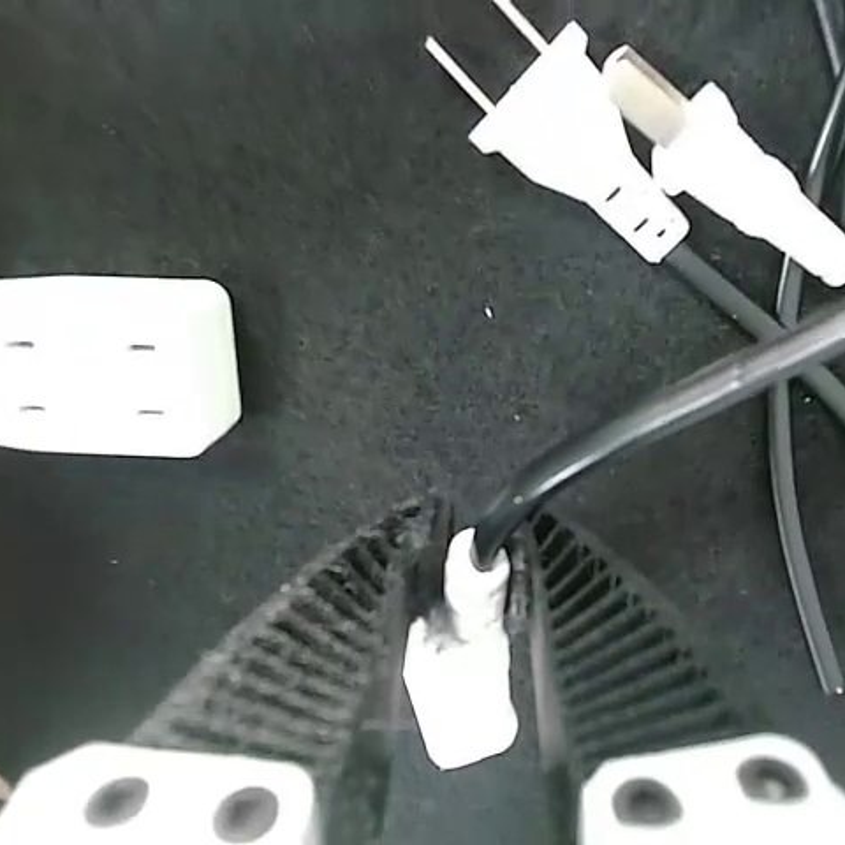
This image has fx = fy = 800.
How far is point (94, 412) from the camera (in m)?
0.141
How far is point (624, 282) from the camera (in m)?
0.146
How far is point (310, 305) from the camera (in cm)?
15.1
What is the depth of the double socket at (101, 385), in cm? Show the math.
Real size ≈ 3.3 cm
Opposite edges: (101, 277), (101, 455)
Size in the image = 455 - 277 = 178 px
Distance = focal length × real size / size in the image = 800 × 3.3 / 178 = 14.8 cm
